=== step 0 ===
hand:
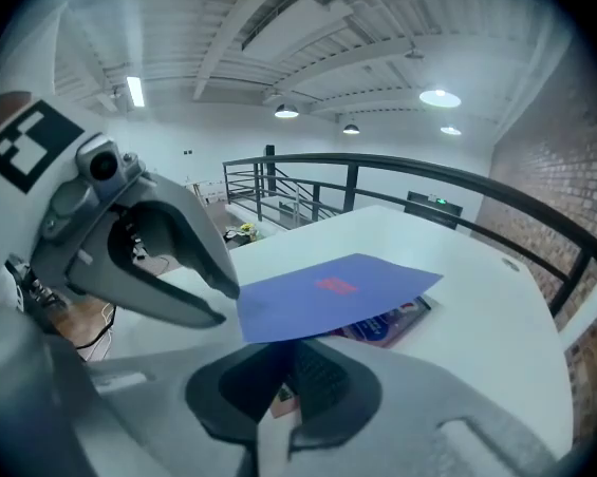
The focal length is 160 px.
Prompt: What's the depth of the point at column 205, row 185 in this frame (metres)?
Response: approx. 3.73 metres

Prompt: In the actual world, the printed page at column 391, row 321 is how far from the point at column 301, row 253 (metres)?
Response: approx. 0.18 metres

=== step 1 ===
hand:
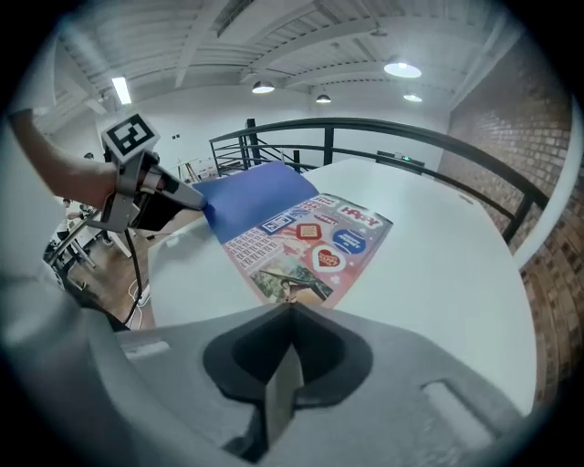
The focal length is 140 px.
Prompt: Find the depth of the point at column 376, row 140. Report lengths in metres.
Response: approx. 4.23 metres

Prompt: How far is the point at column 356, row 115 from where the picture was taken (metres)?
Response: approx. 4.10 metres

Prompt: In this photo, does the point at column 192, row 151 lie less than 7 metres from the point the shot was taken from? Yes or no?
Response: yes

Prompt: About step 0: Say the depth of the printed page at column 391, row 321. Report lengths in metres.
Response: approx. 0.16 metres

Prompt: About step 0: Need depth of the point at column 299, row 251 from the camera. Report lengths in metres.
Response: approx. 0.29 metres

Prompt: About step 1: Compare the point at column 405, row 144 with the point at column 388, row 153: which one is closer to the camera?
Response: the point at column 405, row 144

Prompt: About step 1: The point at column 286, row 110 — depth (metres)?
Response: approx. 4.24 metres

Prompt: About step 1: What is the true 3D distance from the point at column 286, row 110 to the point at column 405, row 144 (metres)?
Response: approx. 4.65 metres

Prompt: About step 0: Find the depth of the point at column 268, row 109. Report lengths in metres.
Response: approx. 4.00 metres

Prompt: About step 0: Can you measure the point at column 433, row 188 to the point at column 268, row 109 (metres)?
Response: approx. 5.68 metres

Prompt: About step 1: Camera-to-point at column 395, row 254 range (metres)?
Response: approx. 0.15 metres

